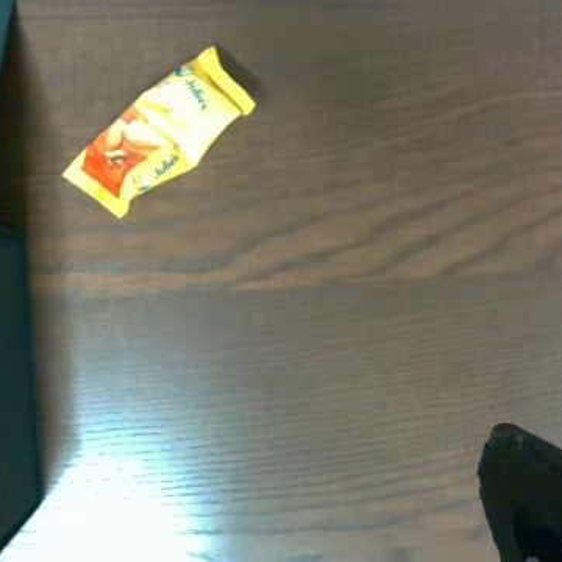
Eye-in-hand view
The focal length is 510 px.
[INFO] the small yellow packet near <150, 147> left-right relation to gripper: Left.
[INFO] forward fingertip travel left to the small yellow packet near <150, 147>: 25.3 cm.
